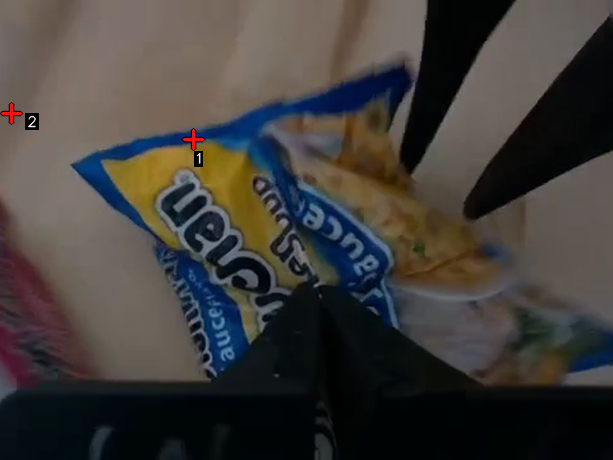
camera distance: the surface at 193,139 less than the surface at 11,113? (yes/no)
yes
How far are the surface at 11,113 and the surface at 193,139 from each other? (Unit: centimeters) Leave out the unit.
9.8
